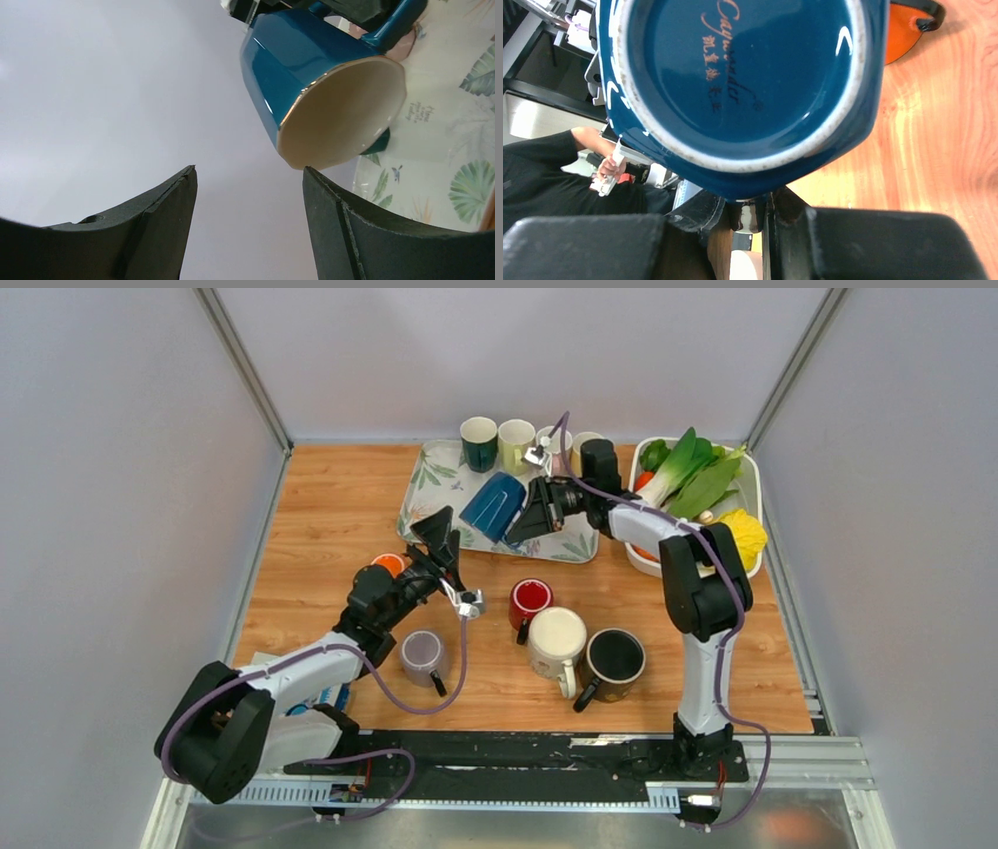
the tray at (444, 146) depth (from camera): 32 cm
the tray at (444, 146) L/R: right
